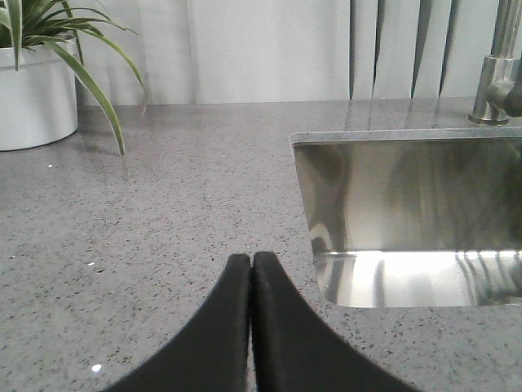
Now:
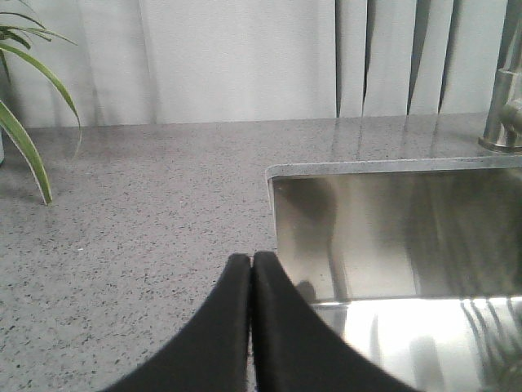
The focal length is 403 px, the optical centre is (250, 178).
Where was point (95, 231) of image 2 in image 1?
[161, 172]
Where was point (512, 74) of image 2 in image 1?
[496, 59]
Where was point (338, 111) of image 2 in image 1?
[351, 94]
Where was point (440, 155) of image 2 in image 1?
[434, 127]
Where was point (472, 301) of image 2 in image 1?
[465, 253]
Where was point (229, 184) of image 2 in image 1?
[260, 145]
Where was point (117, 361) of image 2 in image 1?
[193, 238]
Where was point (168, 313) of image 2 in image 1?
[223, 216]
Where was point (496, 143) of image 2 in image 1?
[482, 117]
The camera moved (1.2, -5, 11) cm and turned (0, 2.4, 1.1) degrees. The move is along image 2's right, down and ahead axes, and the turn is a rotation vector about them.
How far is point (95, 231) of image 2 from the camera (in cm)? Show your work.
Match in image 1: (161, 172)
Lens distortion: small
Corrected for the turn = (161, 172) rotated by (0, -2.4, -1.1) degrees = (143, 174)
Parallax in y = 174 − 231 = -57 px
Pixels from centre = 174 − 178 = -4 px
Depth = (focal length × move down − pixels from centre × move ahead) ÷ parallax = (403 × (-5) − (-4) × 11) ÷ (-57) = (-2015 − (-44)) ÷ (-57) = -1971 ÷ (-57) = 34.6 cm
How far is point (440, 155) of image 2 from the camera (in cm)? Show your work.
Match in image 1: (434, 127)
Lens distortion: small
Corrected for the turn = (434, 127) rotated by (0, -2.4, -1.1) degrees = (413, 125)
Parallax in y = 125 − 155 = -30 px
Pixels from centre = 125 − 178 = -53 px
Depth = (focal length × move down − pixels from centre × move ahead) ÷ parallax = (403 × (-5) − (-53) × 11) ÷ (-30) = (-2015 − (-583)) ÷ (-30) = -1432 ÷ (-30) = 47.7 cm
